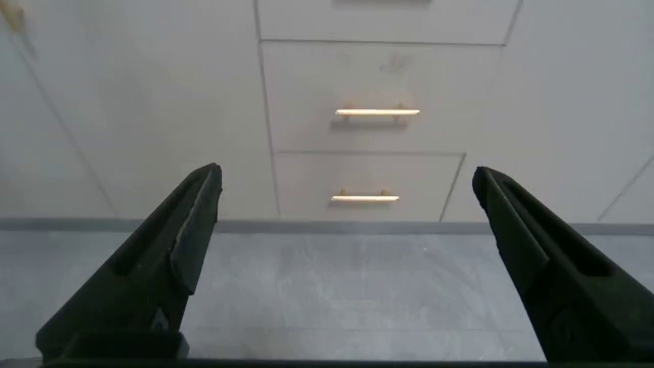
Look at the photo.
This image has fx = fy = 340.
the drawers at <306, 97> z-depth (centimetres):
64.4
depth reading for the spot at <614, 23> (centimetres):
56.2
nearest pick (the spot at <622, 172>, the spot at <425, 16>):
spot at <425, 16>
